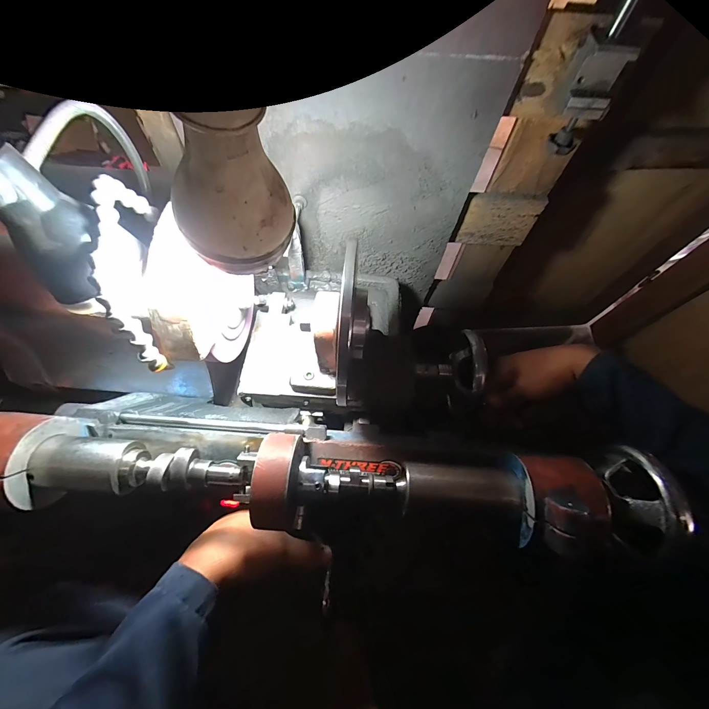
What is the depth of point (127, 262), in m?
0.263
